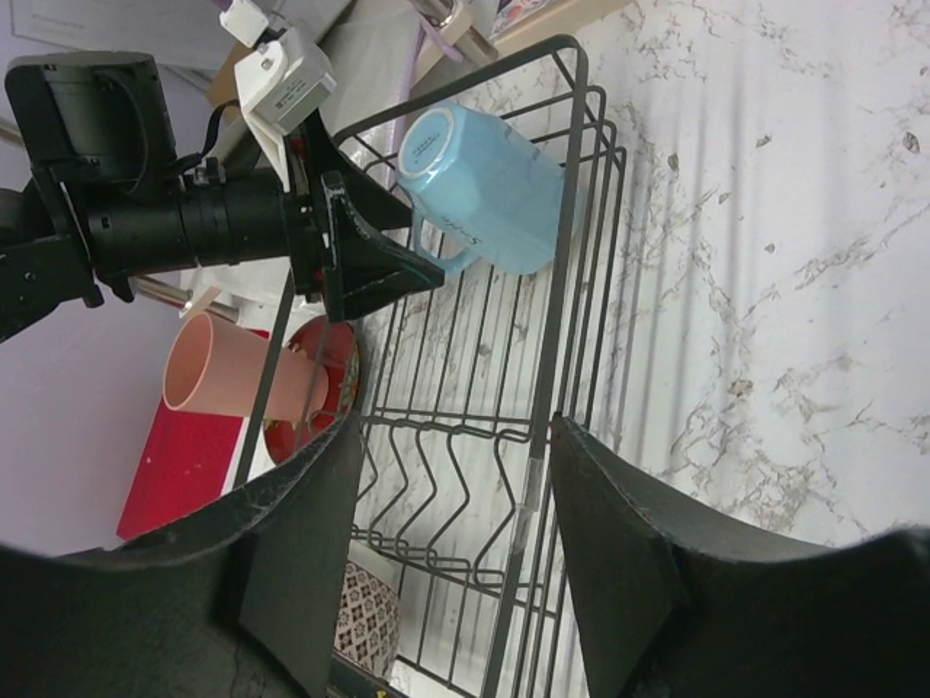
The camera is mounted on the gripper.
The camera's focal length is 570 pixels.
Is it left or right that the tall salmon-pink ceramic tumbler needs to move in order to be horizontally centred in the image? Right.
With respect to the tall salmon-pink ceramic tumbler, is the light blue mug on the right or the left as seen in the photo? Right.
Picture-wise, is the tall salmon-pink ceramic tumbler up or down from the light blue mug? Down.
